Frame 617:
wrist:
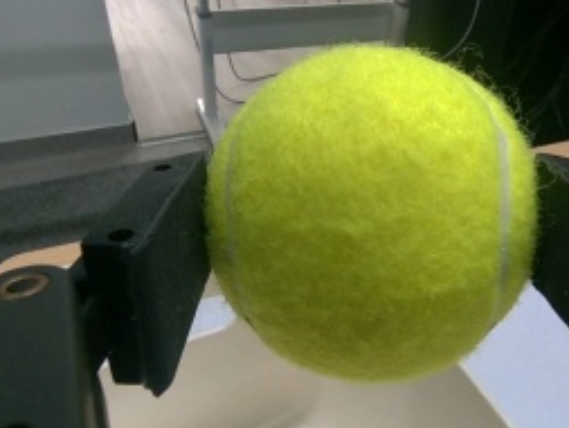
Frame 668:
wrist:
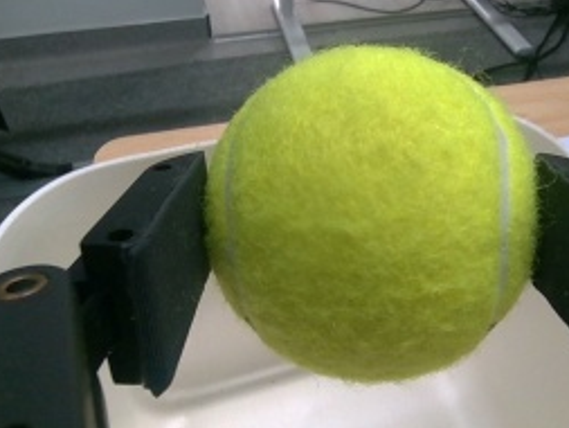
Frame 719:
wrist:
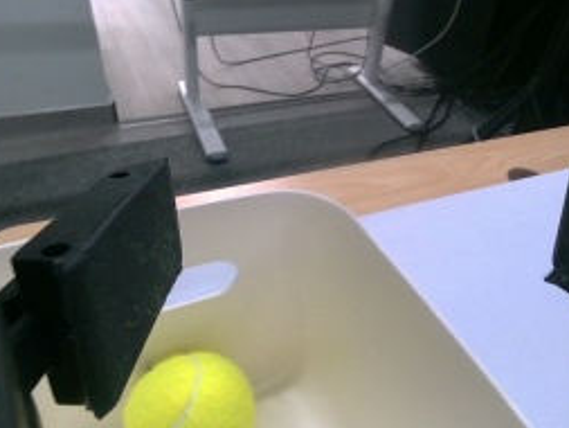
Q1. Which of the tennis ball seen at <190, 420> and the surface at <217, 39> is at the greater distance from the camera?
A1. surface at <217, 39>

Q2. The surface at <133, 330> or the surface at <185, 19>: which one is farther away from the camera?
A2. surface at <185, 19>

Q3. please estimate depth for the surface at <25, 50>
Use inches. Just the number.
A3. 57.1

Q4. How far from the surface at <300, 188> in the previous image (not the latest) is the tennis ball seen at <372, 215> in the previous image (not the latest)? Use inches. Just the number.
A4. 0.5

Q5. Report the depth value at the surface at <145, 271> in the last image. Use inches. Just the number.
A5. 3.5

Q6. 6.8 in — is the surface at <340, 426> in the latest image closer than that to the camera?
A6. Nope

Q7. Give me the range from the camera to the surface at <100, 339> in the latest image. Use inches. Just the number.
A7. 2.9

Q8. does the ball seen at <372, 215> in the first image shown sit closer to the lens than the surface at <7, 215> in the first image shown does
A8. Yep

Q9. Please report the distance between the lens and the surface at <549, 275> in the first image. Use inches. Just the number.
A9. 3.6

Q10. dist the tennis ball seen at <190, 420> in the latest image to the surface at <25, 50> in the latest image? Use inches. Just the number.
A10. 58.8

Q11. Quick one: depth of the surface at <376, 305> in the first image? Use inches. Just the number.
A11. 3.3

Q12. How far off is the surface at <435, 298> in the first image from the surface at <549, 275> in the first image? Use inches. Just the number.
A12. 1.2

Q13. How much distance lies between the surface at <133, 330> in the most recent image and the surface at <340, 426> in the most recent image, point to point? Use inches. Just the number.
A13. 9.0

